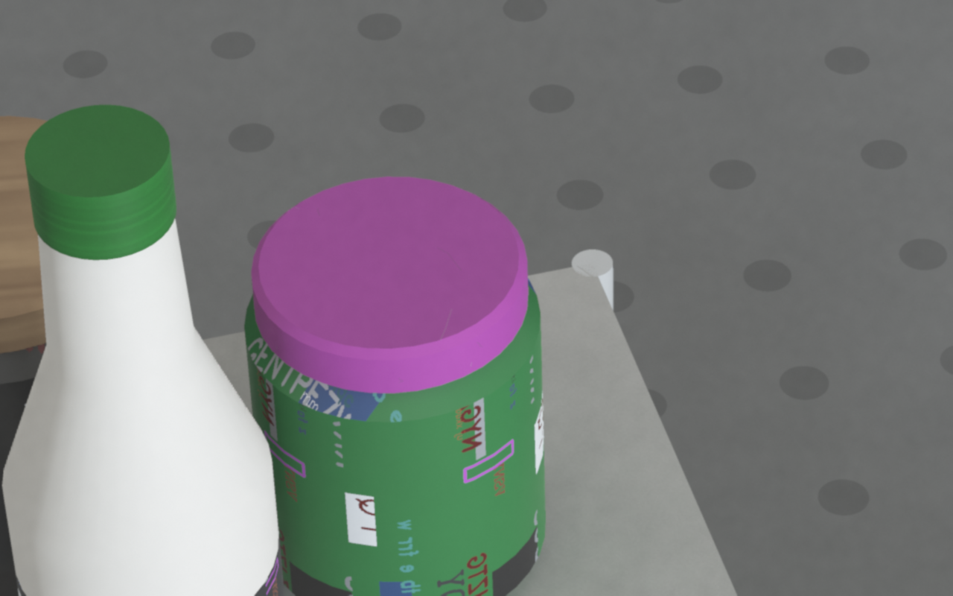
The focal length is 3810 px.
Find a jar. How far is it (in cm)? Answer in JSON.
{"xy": [399, 392], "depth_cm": 93.9}
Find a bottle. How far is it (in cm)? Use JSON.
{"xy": [129, 391], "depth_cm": 81.0}
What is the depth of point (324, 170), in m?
1.48
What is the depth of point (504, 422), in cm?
95.9
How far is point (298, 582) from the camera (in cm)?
99.6
